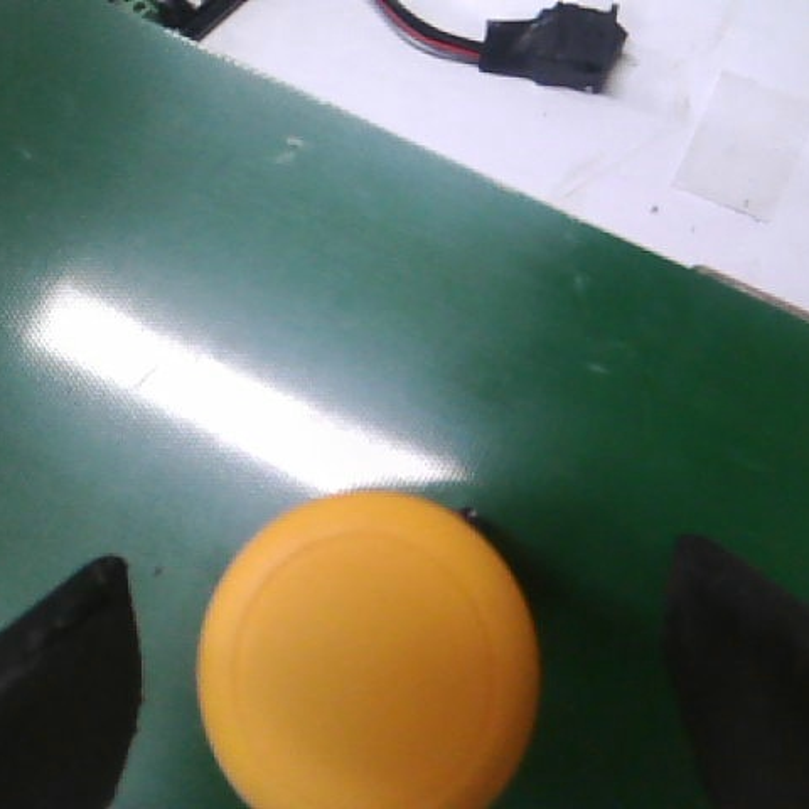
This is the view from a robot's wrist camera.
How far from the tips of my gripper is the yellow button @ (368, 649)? 0.3 in
